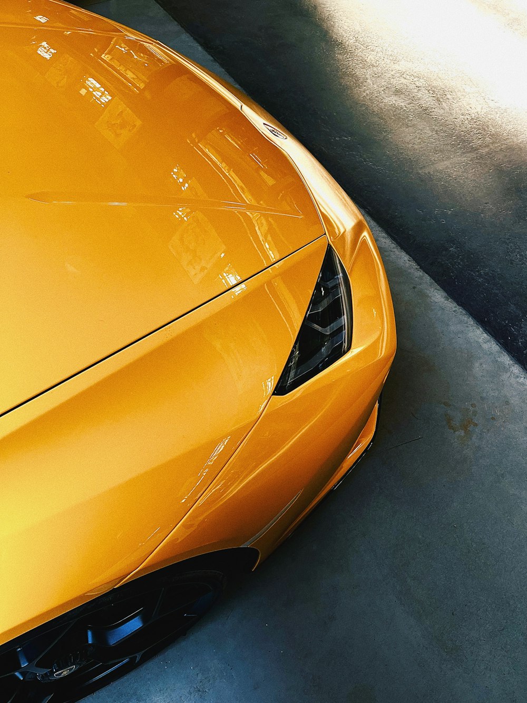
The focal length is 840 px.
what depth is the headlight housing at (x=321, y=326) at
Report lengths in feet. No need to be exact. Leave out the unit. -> 9
